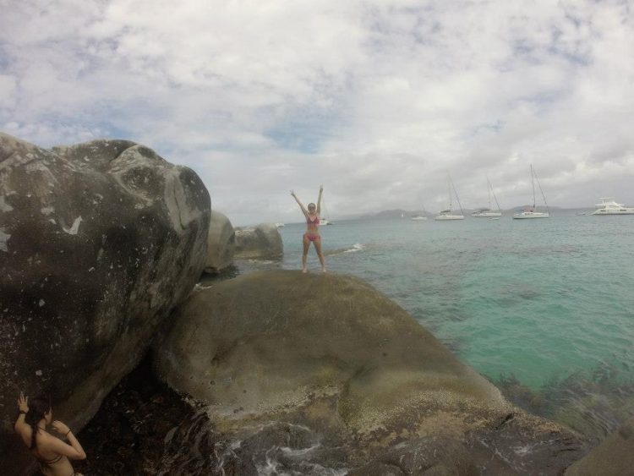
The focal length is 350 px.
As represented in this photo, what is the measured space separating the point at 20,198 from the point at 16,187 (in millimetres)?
158

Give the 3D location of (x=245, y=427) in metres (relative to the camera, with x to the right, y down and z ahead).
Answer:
(-1.34, 3.55, 6.56)

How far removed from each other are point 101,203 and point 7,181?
4.19ft

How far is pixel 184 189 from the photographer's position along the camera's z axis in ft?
25.6

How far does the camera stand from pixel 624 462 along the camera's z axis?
13.8 ft

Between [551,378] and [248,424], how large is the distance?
821cm

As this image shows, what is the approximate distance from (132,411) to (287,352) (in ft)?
10.7

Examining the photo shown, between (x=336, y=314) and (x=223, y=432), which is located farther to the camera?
(x=336, y=314)

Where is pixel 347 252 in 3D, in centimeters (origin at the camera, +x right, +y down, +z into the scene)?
(324, 155, 3778)

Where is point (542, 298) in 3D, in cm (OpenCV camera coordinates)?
(1102, 298, 1709)

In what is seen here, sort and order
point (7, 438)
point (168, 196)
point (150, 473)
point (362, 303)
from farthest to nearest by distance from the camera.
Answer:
1. point (362, 303)
2. point (168, 196)
3. point (150, 473)
4. point (7, 438)

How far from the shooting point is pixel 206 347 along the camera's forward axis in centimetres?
806

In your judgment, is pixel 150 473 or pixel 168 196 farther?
pixel 168 196

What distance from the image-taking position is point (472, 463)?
5.06 metres

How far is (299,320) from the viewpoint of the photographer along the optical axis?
841 centimetres

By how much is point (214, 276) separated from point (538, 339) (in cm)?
1690

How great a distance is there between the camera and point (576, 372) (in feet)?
32.3

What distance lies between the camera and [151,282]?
7066mm

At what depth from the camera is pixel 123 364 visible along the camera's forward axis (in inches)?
293

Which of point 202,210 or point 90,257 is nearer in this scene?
point 90,257

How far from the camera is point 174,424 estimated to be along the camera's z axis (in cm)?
665

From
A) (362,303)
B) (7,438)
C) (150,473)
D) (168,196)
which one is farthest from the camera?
(362,303)

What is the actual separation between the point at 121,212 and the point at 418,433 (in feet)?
21.0
